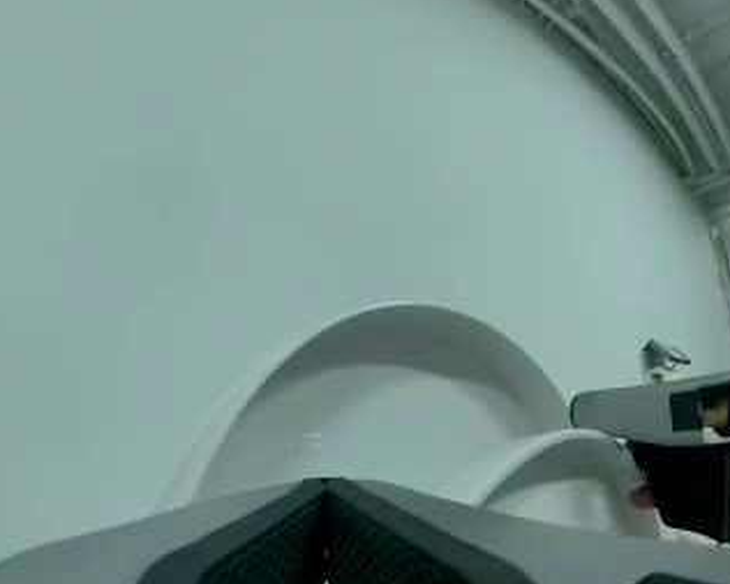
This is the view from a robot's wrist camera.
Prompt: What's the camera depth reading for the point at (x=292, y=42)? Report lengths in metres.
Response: Seen from the camera, the point at (x=292, y=42) lies at a depth of 0.550 metres.

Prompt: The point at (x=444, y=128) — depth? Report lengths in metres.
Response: The point at (x=444, y=128) is at a depth of 0.667 metres.

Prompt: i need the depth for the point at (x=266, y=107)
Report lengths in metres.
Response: The point at (x=266, y=107) appears at a camera distance of 0.467 metres.

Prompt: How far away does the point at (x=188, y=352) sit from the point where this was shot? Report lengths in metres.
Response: The point at (x=188, y=352) has a depth from the camera of 0.326 metres.

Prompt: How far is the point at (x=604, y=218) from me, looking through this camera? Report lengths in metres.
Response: The z-distance from the camera to the point at (x=604, y=218) is 0.979 metres.

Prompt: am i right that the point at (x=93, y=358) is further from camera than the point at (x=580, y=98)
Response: Nope.

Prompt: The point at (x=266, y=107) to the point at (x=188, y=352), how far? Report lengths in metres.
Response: The segment joining the point at (x=266, y=107) and the point at (x=188, y=352) has a length of 0.366 metres.

